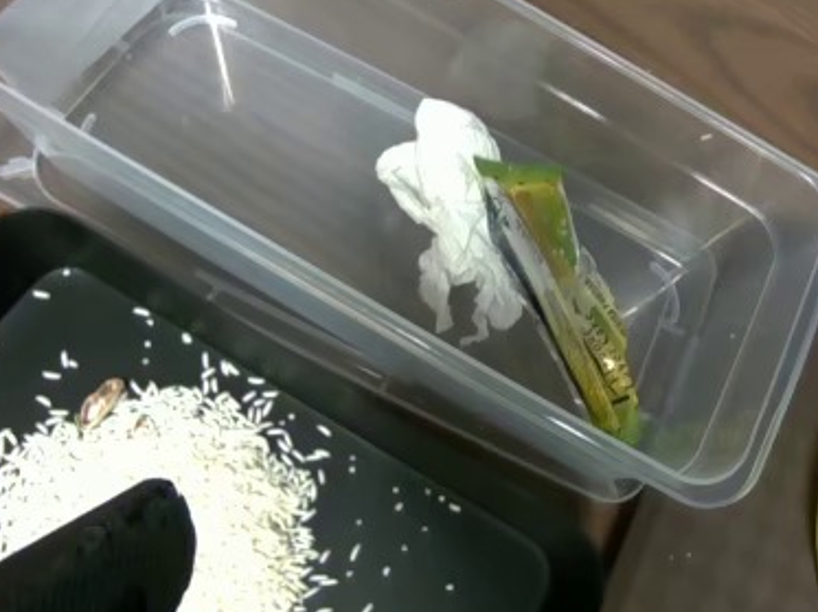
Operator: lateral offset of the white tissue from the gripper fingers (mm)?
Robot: 33mm to the left
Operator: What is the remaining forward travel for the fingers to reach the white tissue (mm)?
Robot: 226mm
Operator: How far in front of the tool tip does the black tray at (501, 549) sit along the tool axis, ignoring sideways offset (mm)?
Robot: 143mm
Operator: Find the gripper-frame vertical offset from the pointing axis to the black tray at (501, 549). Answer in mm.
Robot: 166mm down
